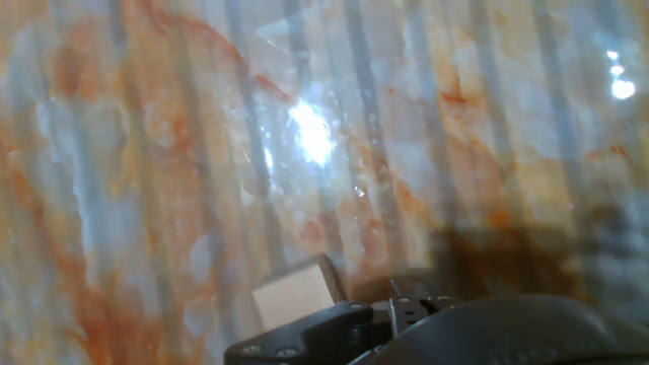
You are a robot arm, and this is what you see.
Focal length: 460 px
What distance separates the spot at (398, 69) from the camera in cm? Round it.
Roughly 35 cm from the viewpoint.
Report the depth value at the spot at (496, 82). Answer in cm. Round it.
Roughly 34 cm from the viewpoint.
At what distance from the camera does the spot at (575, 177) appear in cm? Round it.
Roughly 34 cm.
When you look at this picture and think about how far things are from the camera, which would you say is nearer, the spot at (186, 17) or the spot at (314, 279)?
The spot at (314, 279) sits closer.
